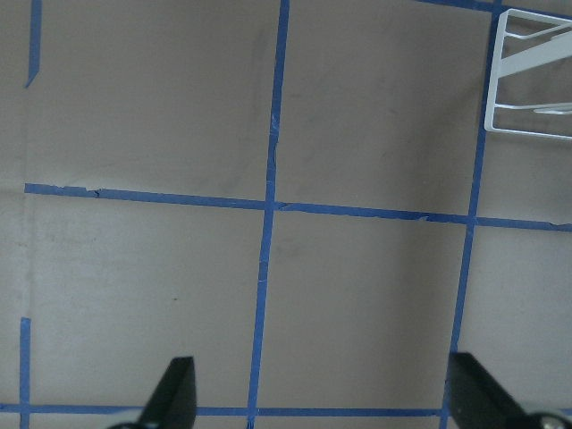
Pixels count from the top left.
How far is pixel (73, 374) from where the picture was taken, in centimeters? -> 44.8 cm.
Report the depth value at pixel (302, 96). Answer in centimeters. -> 44.5 cm.
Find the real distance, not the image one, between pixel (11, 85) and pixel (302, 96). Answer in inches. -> 11.5 in.
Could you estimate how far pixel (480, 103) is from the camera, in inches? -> 18.5 in.
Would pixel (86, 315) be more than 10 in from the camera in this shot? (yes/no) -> Yes.
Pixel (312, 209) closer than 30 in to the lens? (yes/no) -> Yes.
